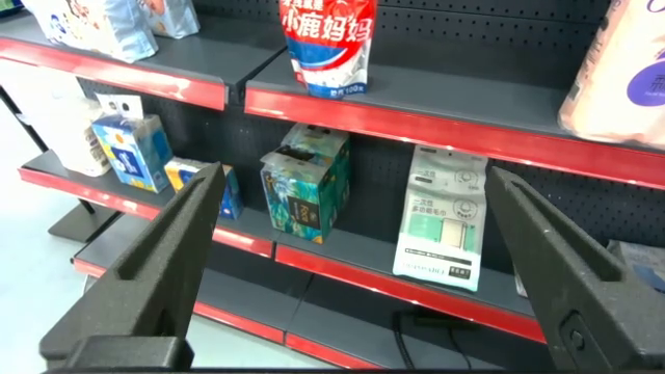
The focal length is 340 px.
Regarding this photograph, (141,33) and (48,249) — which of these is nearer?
(141,33)

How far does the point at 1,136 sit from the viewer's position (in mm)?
1743

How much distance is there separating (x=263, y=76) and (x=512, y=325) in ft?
2.114

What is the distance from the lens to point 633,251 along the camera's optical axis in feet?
2.344

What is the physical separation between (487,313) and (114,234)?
1195 millimetres

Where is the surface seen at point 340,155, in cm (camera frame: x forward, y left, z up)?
(73.1, -1.4, 8.0)

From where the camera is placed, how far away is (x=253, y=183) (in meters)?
0.890

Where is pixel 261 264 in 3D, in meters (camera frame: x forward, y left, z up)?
(1.104, 0.234, -0.232)

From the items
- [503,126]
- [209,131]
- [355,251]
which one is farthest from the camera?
[209,131]

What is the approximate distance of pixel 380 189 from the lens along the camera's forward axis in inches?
34.62

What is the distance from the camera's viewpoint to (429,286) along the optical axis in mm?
685

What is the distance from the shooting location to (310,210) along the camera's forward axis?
0.701m

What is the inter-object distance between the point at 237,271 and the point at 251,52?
0.711 metres

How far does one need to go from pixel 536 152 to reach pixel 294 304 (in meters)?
0.783

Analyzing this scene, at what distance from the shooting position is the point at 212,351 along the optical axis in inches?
39.01

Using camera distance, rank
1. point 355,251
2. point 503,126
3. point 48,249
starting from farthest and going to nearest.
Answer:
point 48,249 → point 355,251 → point 503,126

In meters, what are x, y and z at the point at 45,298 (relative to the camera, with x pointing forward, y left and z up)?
(1.141, 0.979, -0.358)

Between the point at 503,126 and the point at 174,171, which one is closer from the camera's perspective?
the point at 503,126

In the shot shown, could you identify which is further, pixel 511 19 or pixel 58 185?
pixel 58 185

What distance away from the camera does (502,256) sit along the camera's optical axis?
75.2 centimetres

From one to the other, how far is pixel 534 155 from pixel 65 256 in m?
1.541

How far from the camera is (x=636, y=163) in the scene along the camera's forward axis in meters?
0.399

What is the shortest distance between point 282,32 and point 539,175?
62.5cm
